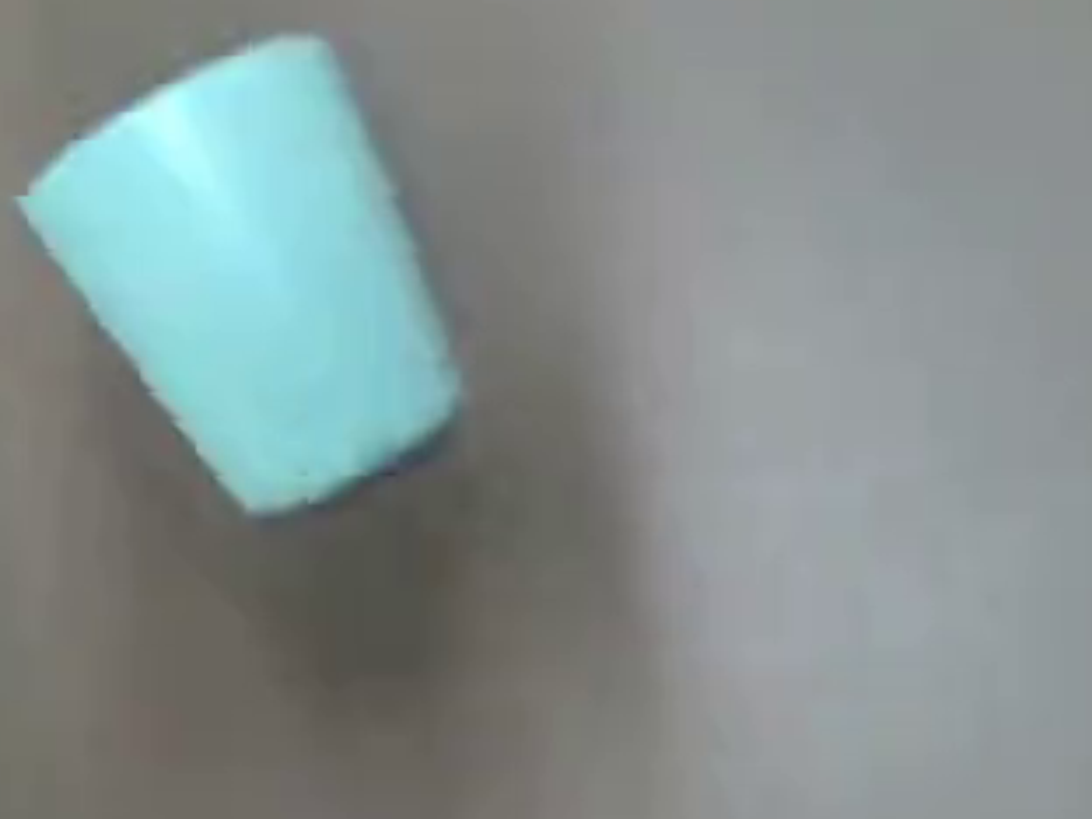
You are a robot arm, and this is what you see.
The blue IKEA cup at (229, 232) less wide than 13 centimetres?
Yes.
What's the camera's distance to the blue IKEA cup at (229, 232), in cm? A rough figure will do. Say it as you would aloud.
Twenty-seven centimetres.
